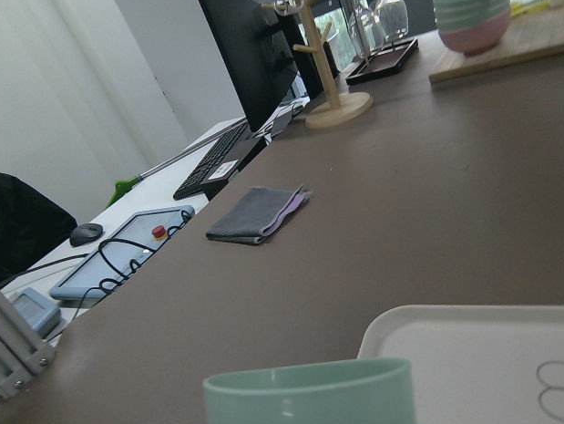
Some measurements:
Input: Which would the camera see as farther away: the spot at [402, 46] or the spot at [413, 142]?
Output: The spot at [402, 46].
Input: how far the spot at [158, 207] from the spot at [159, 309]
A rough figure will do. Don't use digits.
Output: Fifty-seven centimetres.
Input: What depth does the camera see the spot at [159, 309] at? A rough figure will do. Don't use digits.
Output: Fifty-one centimetres.
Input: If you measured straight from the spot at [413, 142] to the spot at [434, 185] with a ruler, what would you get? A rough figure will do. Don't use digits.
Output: Eighteen centimetres.
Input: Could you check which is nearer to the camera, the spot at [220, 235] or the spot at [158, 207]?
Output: The spot at [220, 235].
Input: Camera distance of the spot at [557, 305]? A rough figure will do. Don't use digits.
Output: Thirty-four centimetres.
